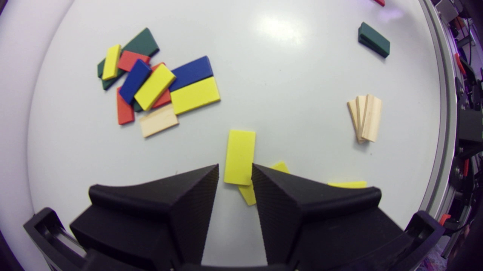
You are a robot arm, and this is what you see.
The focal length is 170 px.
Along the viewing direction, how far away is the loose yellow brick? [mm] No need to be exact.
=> 132 mm.
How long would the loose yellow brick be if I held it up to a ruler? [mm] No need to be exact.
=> 42 mm.
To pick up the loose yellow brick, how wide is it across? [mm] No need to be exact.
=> 21 mm.
